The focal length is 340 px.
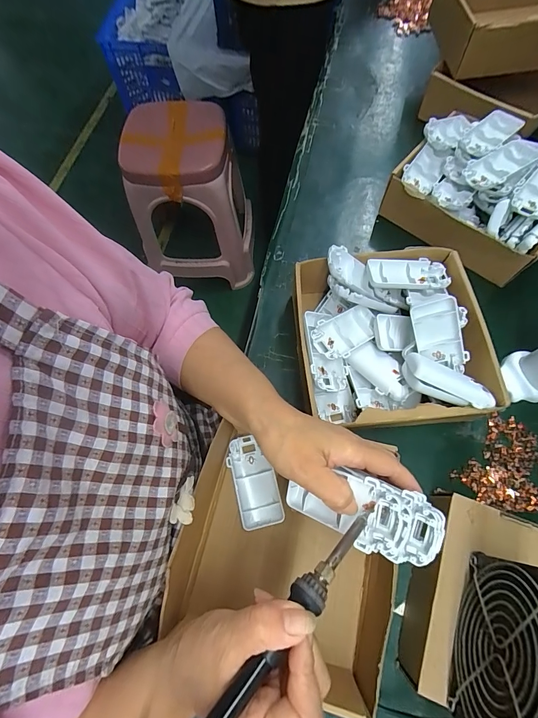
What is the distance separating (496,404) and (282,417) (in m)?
0.228

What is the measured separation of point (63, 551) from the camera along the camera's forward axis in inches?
8.56

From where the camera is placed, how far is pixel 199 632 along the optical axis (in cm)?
22.1

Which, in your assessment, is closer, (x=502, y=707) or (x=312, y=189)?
(x=502, y=707)

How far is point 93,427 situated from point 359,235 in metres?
0.442

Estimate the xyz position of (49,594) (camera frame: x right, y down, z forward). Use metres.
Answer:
(-0.131, 0.140, 0.201)

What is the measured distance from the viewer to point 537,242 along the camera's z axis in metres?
0.399

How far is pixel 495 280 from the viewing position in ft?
1.522

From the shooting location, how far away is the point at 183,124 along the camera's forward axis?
102.3cm

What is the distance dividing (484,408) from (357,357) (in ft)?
0.450

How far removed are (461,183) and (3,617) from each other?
0.618m

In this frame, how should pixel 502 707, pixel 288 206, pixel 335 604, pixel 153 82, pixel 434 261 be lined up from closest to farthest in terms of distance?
pixel 502 707
pixel 335 604
pixel 434 261
pixel 288 206
pixel 153 82

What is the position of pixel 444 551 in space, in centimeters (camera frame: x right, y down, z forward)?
(16.3, 17.9, 31.3)

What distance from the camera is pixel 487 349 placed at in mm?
358

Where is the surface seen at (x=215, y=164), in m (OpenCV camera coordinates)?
(-0.154, -0.564, 0.977)

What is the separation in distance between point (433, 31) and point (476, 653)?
0.974 meters

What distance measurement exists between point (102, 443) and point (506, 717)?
316mm

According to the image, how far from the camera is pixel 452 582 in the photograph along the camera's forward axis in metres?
0.302

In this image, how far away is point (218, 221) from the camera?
1.050 metres

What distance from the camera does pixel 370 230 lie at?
507 mm

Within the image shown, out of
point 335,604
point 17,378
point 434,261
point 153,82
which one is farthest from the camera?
point 153,82

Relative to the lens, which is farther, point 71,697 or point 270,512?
point 270,512

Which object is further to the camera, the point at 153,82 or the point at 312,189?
the point at 153,82
